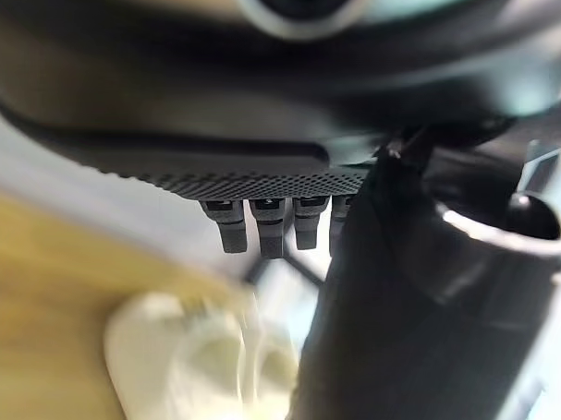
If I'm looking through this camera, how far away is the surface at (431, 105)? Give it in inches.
Around 2.1 in
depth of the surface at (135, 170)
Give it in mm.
Around 68 mm
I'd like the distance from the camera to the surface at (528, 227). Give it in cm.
Around 6.1 cm
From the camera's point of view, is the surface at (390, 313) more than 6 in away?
No
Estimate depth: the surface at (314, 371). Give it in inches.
Around 3.2 in
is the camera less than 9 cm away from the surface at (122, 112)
Yes
